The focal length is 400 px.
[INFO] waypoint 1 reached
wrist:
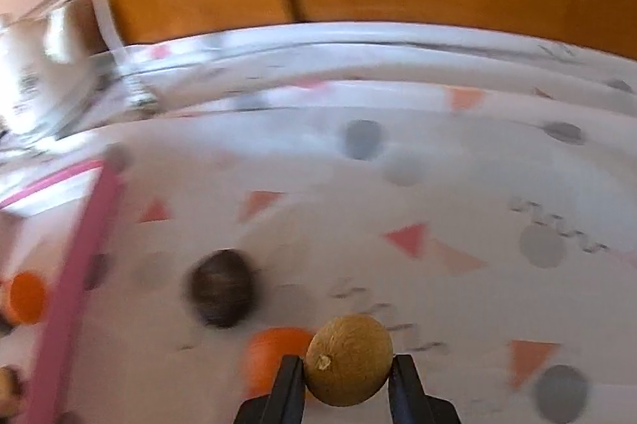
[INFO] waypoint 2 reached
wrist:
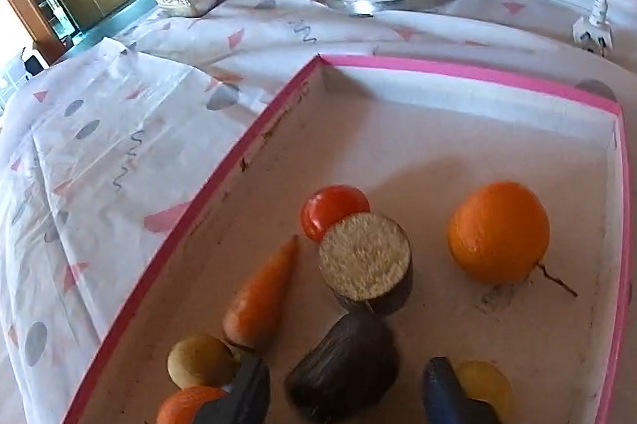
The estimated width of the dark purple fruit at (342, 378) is 4 cm.
